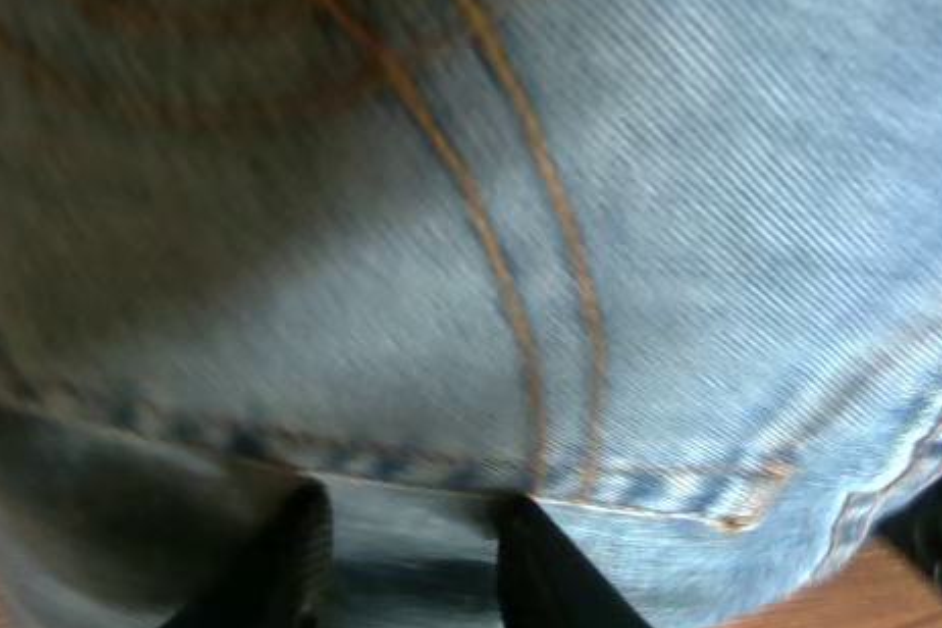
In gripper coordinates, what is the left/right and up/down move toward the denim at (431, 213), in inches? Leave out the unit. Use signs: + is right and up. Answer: 0.1, 1.4
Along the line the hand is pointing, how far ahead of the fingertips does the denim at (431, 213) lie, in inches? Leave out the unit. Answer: 1.1
